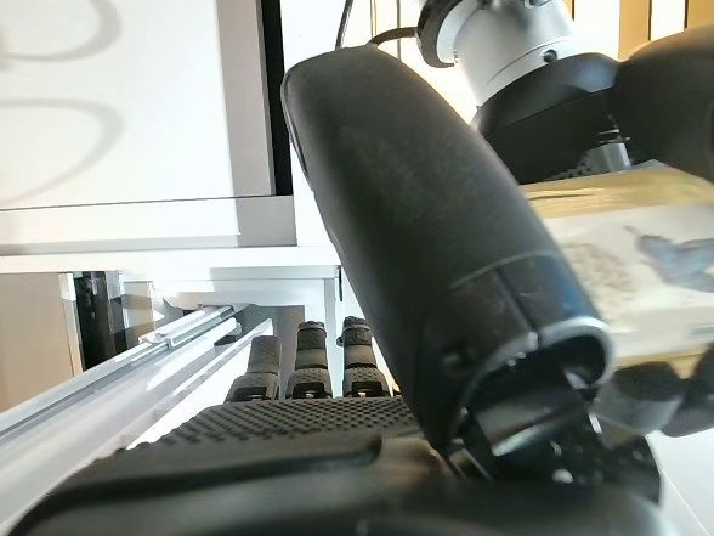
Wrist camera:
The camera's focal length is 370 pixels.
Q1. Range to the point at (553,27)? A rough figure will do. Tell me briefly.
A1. Roughly 15 cm.

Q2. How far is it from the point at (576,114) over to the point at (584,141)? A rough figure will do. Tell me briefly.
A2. About 1 cm, straight-line.

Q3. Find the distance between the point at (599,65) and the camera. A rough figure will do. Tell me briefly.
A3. 15 cm from the camera.

